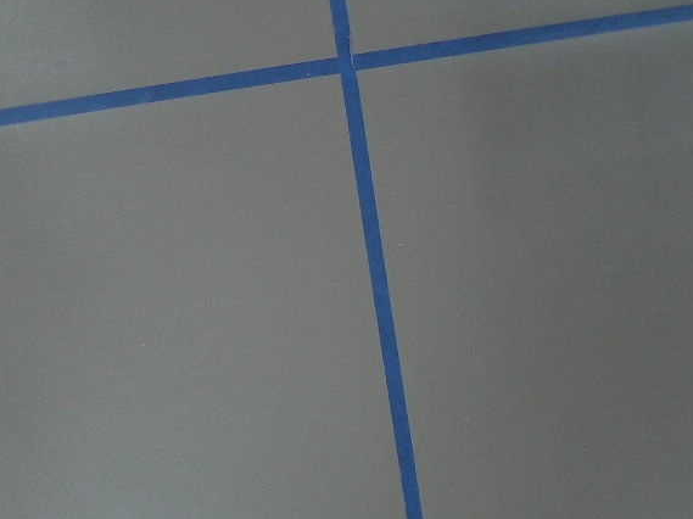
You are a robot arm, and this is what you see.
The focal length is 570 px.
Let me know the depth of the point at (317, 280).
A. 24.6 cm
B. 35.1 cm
B
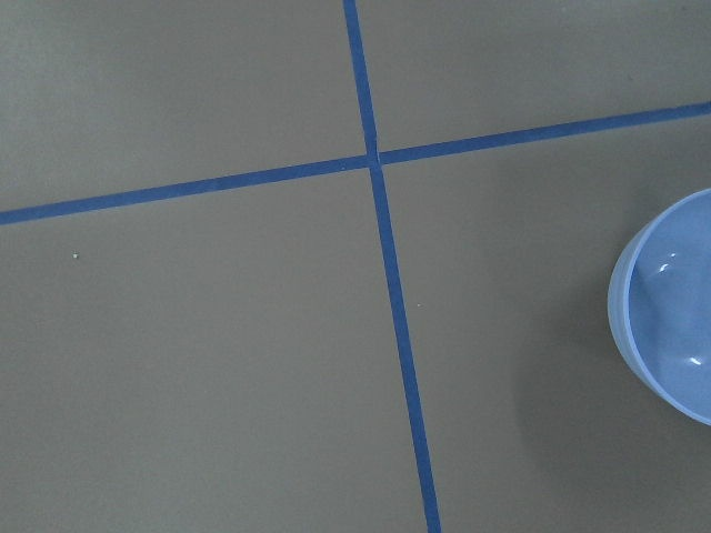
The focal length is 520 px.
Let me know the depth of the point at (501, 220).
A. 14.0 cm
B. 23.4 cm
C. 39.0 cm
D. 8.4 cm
C
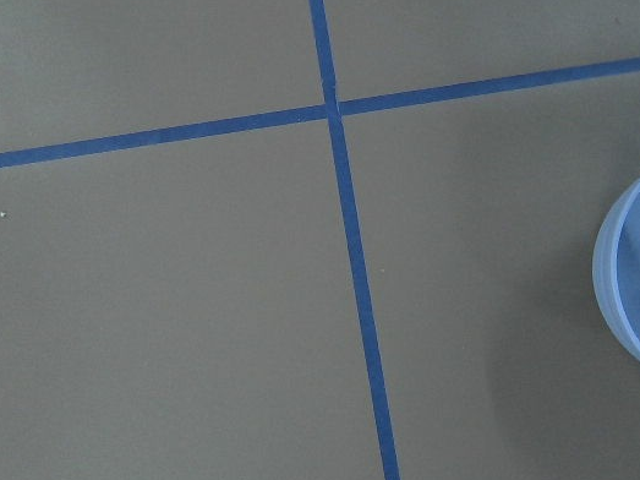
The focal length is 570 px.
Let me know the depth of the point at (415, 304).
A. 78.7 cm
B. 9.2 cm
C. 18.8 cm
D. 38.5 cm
D
